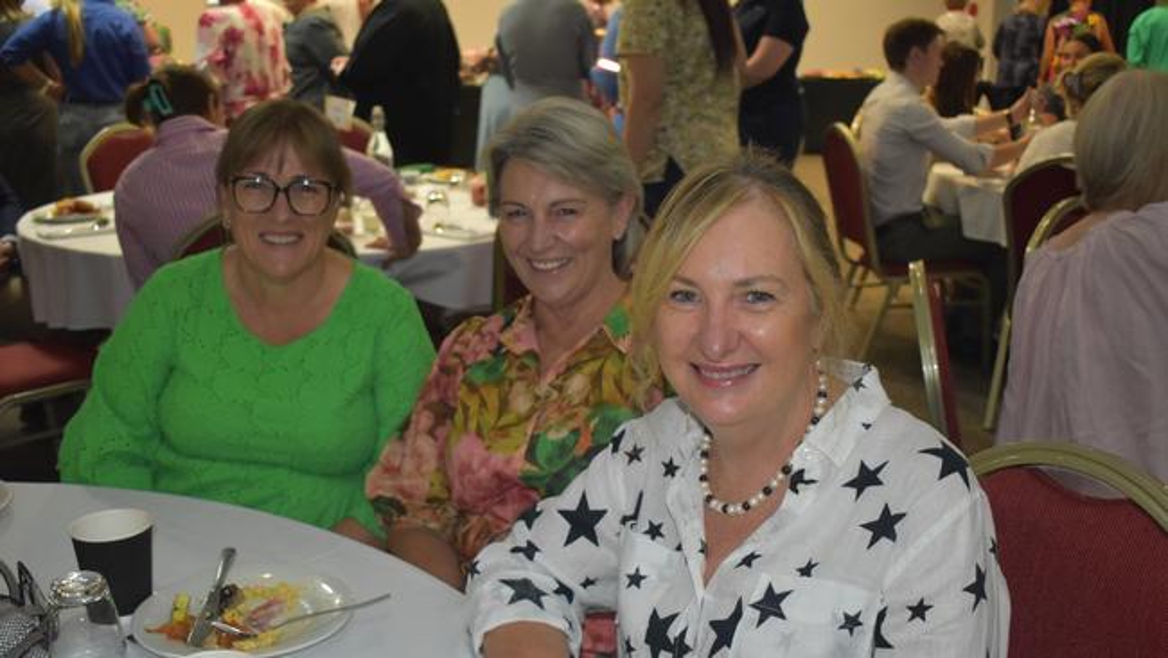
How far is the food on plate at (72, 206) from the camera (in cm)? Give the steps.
Opposite edges: (51, 212), (99, 208)
True size across the view ≈ 16.4 cm
Apparent size = √((99 - 51)² + (212 - 208)²) = 48 px
Focal length ≈ 1280 px
Depth = focal length × true size / apparent size = 1280 × 16.4 / 48 = 437.3 cm
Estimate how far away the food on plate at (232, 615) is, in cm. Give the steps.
Opposite edges: (145, 630), (281, 630)
True size across the view ≈ 16.2 cm
Apparent size = 281 - 145 = 136 px
Depth = focal length × true size / apparent size = 1280 × 16.2 / 136 = 152.5 cm
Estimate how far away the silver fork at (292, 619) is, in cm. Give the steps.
Opposite edges: (208, 625), (388, 598)
True size across the view ≈ 21.1 cm
Apparent size = √((388 - 208)² + (625 - 598)²) = 182 px
Depth = focal length × true size / apparent size = 1280 × 21.1 / 182 = 148.4 cm
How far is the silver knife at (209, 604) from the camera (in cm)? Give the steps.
Opposite edges: (234, 547), (194, 647)
True size across the view ≈ 12.7 cm
Apparent size = √((234 - 194)² + (647 - 547)²) = 108 px
Depth = focal length × true size / apparent size = 1280 × 12.7 / 108 = 150.5 cm
